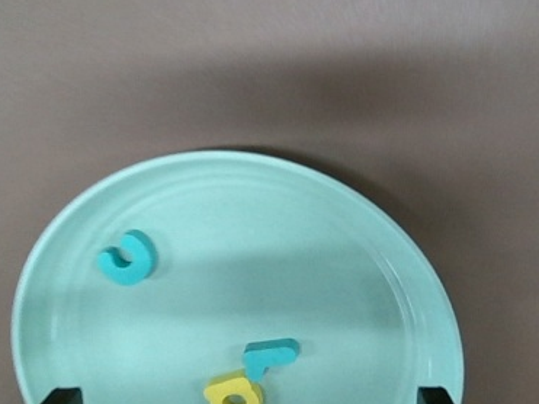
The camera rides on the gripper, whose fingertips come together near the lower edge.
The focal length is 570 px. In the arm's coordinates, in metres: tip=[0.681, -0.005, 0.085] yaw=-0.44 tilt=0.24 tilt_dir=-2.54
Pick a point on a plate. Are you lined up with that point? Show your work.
Plate: pixel (272, 252)
Going straight down, the gripper lands at: (288, 270)
Gap right in the picture: about -0.007 m
Gap up in the picture: about 0.009 m
Picture right, in the arm's axes = (cos(yaw), sin(yaw)) = (cos(-0.44), sin(-0.44)) = (0.905, -0.426)
Picture up, in the arm's axes = (-sin(yaw), cos(yaw)) = (0.426, 0.905)
Move = gap right * picture right + gap up * picture up = -0.007 * (0.905, -0.426) + 0.009 * (0.426, 0.905) = (-0.003, 0.011) m
Target = tip + move = (0.681, -0.005) + (-0.003, 0.011) = (0.678, 0.006) m
Distance to move = sqrt((-0.003)^2 + 0.011^2) = 0.011 m
Lined up (within 0.02 m)? 0.011 < 0.02, so yes
